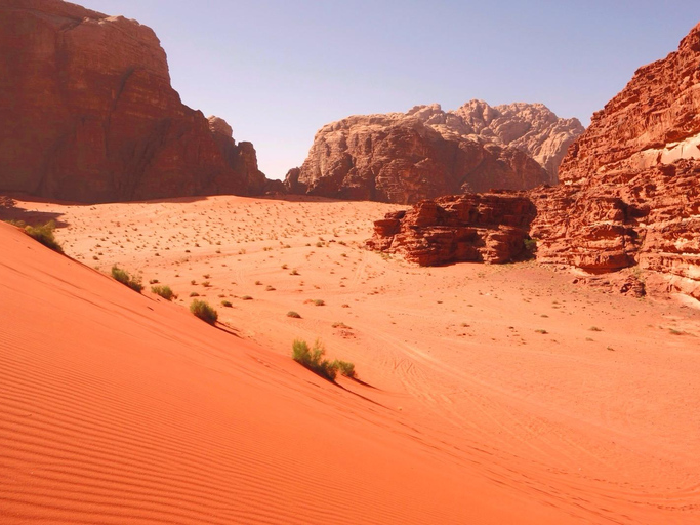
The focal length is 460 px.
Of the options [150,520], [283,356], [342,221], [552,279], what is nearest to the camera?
[150,520]

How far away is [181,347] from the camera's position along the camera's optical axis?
6.81 m

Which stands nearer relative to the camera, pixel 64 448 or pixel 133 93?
pixel 64 448

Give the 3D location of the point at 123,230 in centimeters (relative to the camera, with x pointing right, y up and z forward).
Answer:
(-1893, 270, 3832)

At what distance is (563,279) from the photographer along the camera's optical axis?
80.5 feet

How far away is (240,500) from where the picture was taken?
8.65 feet

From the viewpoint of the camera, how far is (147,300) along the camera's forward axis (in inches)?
432

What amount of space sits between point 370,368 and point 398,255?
1996 centimetres

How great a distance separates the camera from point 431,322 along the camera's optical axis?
1834cm

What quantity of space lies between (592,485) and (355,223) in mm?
40417

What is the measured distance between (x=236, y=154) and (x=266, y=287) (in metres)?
43.2

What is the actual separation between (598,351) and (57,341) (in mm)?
15314

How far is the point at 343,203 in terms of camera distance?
2101 inches

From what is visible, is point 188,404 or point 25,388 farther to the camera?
point 188,404

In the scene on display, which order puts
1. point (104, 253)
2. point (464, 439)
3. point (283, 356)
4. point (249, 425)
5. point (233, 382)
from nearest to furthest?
point (249, 425) → point (233, 382) → point (464, 439) → point (283, 356) → point (104, 253)

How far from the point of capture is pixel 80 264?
12.2 m

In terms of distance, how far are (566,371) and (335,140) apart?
55809mm

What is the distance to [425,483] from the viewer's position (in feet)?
14.0

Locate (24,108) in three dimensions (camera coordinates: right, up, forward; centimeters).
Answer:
(-3405, 1612, 4801)

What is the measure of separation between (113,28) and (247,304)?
49784 mm

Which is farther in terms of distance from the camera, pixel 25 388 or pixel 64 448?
pixel 25 388

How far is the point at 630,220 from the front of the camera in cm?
2405

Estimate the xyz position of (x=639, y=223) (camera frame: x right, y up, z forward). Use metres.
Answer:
(15.09, 2.06, 23.66)
